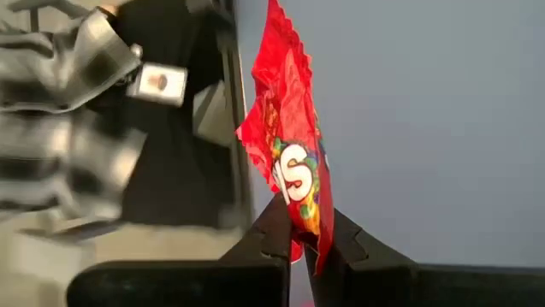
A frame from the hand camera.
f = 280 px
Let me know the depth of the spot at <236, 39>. 286 mm
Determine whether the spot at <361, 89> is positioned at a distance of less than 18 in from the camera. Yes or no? yes
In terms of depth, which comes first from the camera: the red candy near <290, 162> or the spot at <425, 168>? the red candy near <290, 162>
